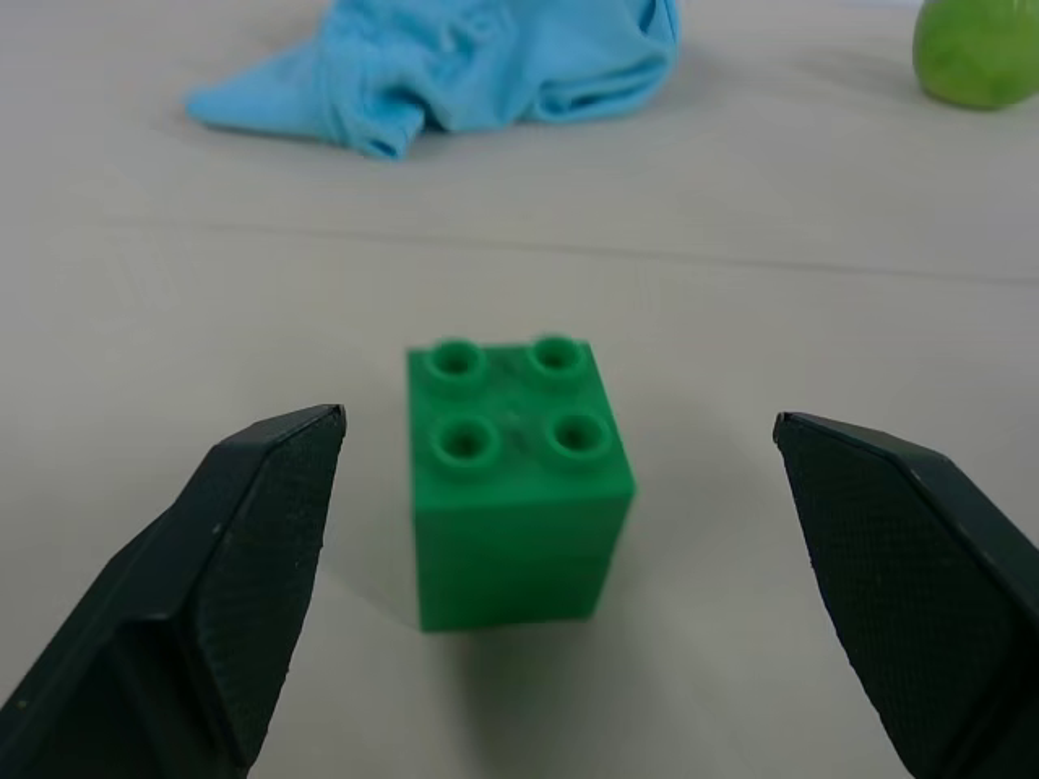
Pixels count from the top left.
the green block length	4.8 cm
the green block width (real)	3.0 cm
